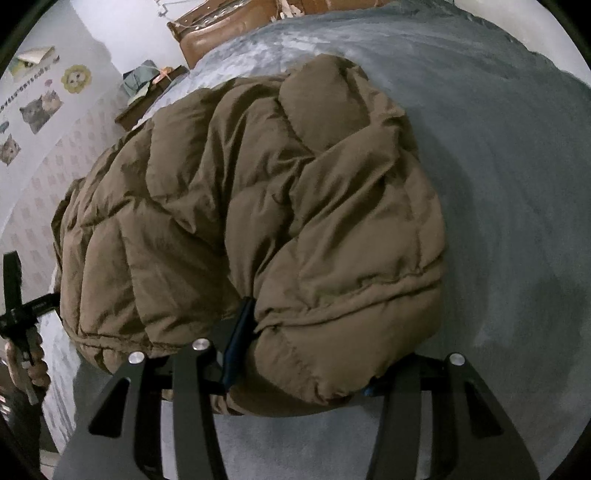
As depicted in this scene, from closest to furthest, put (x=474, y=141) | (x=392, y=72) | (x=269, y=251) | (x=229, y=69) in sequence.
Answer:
(x=269, y=251) → (x=474, y=141) → (x=392, y=72) → (x=229, y=69)

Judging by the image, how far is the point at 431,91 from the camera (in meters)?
0.196

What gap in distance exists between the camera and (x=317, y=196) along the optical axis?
0.300 ft

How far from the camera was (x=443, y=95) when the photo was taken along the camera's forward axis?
0.185 m

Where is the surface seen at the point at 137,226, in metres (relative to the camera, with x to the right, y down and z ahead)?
(-0.098, -0.011, 0.117)

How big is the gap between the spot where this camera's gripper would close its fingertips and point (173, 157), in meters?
0.128

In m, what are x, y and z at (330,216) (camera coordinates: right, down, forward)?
(0.013, -0.010, 0.085)

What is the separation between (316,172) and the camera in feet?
0.303

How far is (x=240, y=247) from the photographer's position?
111mm

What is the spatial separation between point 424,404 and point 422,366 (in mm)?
61

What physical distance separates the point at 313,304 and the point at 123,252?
4.84 inches

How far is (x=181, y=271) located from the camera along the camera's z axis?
111 mm

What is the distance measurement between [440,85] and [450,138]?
4.98 inches

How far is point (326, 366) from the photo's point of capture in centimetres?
6.7

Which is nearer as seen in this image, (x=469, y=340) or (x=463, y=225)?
(x=469, y=340)

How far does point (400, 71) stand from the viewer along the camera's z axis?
0.789 feet

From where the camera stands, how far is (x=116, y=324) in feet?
0.347

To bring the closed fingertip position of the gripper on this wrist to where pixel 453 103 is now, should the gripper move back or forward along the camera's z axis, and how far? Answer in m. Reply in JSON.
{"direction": "forward", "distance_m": 0.046}

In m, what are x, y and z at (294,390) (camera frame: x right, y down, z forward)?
(-0.001, 0.052, 0.070)

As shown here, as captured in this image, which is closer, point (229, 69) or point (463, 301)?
point (463, 301)

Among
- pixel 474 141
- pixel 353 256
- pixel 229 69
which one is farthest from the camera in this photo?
pixel 229 69

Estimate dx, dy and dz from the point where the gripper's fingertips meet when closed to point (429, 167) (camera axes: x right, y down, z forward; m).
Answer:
(0.106, -0.099, 0.024)

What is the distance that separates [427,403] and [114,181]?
0.270 m

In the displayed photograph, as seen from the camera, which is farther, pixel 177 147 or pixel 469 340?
pixel 177 147

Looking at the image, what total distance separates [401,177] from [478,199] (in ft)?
0.325

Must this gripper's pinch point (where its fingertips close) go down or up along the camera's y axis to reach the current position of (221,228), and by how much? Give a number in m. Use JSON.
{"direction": "up", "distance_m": 0.046}

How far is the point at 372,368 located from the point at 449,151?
184 mm
